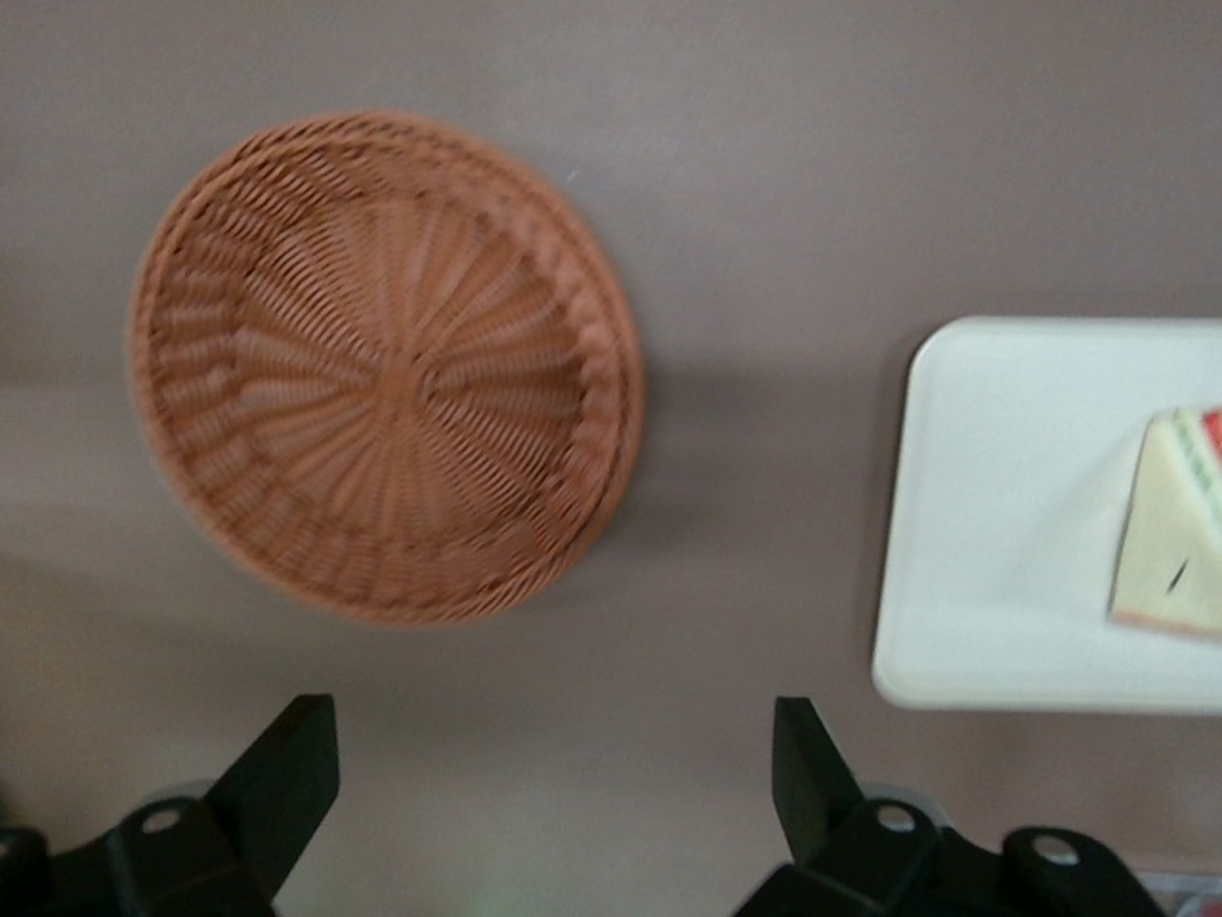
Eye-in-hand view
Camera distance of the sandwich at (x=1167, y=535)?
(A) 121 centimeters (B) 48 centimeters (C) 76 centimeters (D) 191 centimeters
(B) 48 centimeters
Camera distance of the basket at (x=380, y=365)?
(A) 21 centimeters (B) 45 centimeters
(B) 45 centimeters
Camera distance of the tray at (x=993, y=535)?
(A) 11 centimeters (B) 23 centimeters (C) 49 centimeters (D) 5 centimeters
(C) 49 centimeters
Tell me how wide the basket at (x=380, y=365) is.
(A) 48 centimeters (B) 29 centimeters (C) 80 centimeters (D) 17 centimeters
(B) 29 centimeters
